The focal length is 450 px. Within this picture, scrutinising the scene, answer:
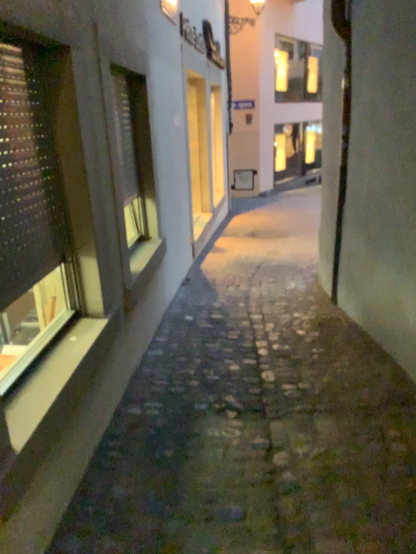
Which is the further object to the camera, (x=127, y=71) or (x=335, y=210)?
(x=335, y=210)

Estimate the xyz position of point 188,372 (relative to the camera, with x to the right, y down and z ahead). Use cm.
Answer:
(-11, 62, 276)

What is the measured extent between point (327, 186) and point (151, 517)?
2871 mm

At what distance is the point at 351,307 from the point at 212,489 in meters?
2.11

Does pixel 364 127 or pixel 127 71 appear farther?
pixel 364 127

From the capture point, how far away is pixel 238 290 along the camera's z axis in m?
4.39

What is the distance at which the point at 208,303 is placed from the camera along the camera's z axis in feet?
13.2

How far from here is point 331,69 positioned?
3.57m

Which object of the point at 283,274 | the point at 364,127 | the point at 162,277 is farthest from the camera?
the point at 283,274

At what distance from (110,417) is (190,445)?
0.45m

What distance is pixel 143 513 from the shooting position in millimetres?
1684

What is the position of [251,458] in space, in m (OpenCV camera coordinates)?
(0.19, 0.82, 1.98)

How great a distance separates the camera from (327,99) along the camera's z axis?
3621 millimetres

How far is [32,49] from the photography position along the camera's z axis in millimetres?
1680

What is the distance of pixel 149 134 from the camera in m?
3.28

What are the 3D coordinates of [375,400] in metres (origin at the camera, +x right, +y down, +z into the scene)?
(0.87, 0.67, 2.36)

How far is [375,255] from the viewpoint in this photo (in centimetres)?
297

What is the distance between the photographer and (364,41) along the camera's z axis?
2.87 metres

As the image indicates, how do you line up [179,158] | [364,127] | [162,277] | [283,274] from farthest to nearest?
[283,274] → [179,158] → [162,277] → [364,127]

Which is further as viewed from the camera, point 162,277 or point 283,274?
point 283,274

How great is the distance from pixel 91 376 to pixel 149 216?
158 cm

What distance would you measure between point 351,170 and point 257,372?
165cm

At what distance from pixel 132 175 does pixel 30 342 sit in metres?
1.37
